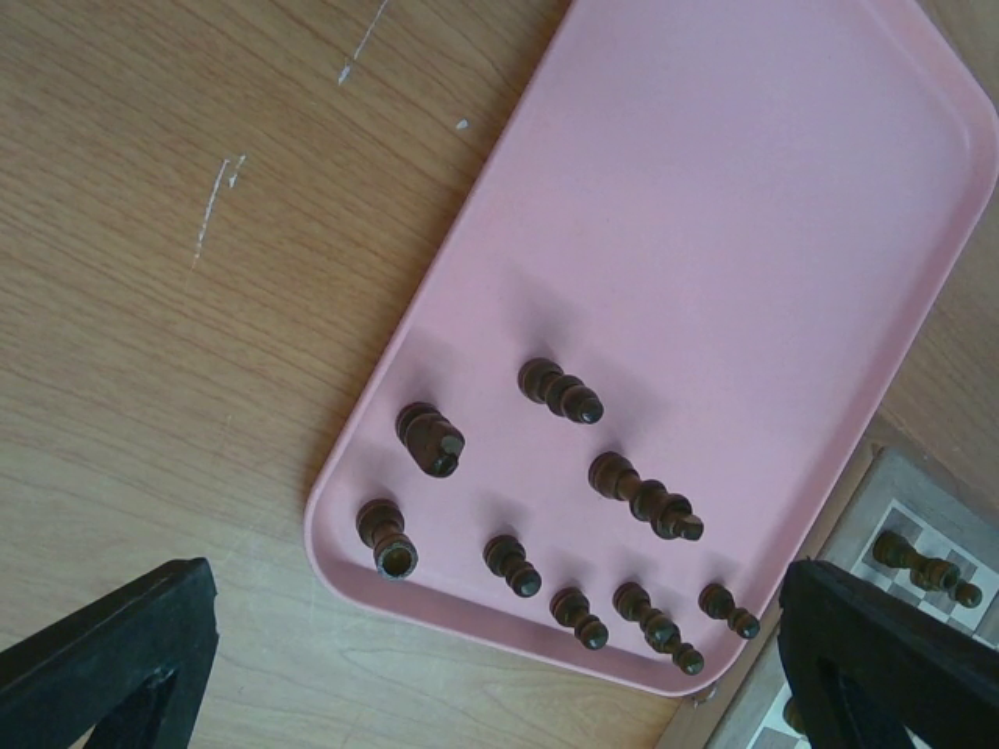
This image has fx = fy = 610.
Operator: Depth to the pink tray, please. No need to be exact. Reply in plain English.
Robot: Its depth is about 25cm.
Operator: Estimate the camera's range to the dark pawn @ (542, 381). No need to be exact. Reply in plain English.
Robot: Maybe 22cm.
Operator: What's the length of the vector from the dark pawn @ (542, 381) to the pink tray @ (723, 209)? No need to be exact. Reply in plain English.
Robot: It's about 10cm.
Operator: narrower than 3cm, the dark pawn @ (542, 381)?
Robot: Yes
